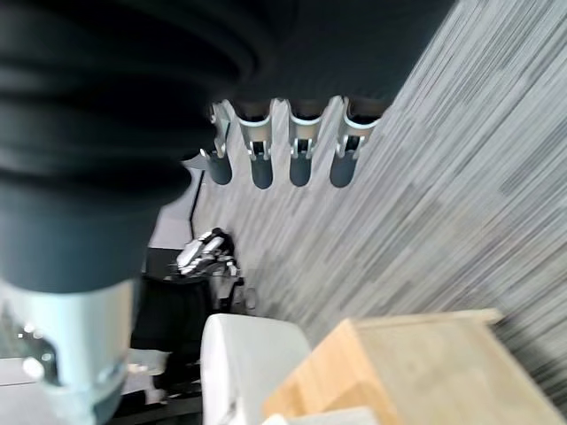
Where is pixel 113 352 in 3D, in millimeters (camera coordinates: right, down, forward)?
(-66, 54, 119)

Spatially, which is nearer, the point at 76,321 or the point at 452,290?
the point at 76,321

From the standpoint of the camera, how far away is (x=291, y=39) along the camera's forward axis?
68mm

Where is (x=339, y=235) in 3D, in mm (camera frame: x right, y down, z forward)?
(251, 36, 1008)

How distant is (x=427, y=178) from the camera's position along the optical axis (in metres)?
0.763

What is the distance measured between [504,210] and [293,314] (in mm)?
856

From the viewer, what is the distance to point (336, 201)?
1.042 m

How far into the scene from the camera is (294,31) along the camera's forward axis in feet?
0.215

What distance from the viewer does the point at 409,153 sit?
2.652 feet

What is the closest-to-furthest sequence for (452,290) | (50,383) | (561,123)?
(50,383), (561,123), (452,290)

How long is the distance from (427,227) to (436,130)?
263 mm

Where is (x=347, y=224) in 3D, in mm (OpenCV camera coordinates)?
(272, -6, 981)

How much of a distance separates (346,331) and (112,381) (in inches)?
14.11

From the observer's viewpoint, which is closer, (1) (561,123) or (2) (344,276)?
(1) (561,123)

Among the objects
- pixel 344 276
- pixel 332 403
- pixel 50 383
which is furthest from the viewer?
pixel 344 276

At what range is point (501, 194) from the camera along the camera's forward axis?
24.95 inches

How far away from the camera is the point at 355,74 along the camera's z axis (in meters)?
0.082

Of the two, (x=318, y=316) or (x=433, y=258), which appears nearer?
(x=433, y=258)

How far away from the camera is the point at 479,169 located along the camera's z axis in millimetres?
671

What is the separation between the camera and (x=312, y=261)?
3.739 feet

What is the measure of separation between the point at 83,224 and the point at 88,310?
33mm

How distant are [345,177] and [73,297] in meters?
0.142

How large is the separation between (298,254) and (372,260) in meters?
0.401
